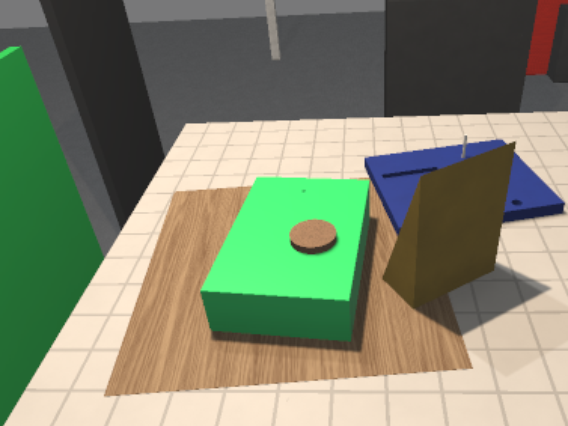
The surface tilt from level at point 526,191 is 0 degrees.
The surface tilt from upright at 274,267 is 90 degrees.
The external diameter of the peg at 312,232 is 5 cm.
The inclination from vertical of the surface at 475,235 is 0 degrees.
